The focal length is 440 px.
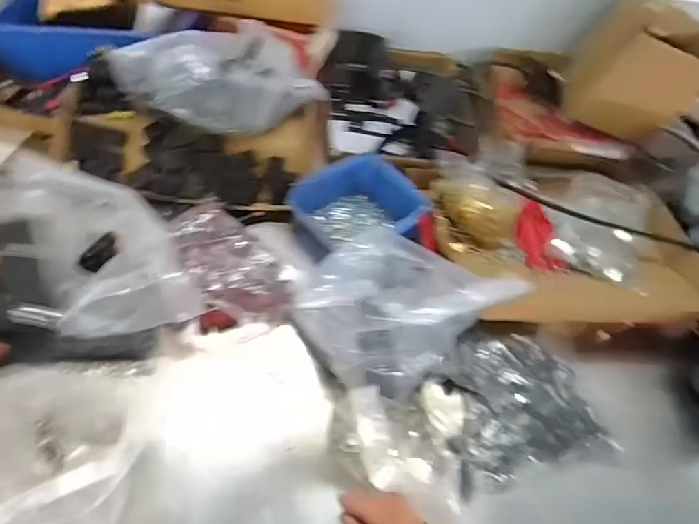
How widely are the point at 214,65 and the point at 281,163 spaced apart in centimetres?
14.0

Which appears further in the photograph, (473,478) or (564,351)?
(564,351)

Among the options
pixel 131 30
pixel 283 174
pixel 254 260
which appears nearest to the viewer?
pixel 254 260

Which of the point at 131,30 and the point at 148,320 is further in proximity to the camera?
the point at 131,30

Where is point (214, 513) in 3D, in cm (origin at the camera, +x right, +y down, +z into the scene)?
(-11.8, 22.0, 38.0)

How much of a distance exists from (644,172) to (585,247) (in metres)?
0.234

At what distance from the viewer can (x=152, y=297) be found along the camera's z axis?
1.310 ft

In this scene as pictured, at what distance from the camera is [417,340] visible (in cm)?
41.2

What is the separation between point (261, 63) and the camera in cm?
53.1

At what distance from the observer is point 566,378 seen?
48.5 centimetres

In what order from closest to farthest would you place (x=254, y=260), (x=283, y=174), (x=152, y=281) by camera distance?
(x=152, y=281), (x=254, y=260), (x=283, y=174)

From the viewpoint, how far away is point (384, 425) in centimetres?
38.7

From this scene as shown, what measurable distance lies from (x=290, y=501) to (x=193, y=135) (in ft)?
1.409

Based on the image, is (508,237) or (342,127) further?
(342,127)

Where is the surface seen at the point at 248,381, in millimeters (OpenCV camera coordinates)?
(-102, 120, 440)

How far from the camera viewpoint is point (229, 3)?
653 millimetres

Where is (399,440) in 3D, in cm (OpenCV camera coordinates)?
(4.7, 17.3, 43.5)

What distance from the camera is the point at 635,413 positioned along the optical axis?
1.880ft

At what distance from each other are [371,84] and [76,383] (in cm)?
65.5

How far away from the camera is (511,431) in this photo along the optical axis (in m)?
0.443

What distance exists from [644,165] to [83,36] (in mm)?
881

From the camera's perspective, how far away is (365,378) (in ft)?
1.382

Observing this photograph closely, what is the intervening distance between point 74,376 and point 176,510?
0.149 m
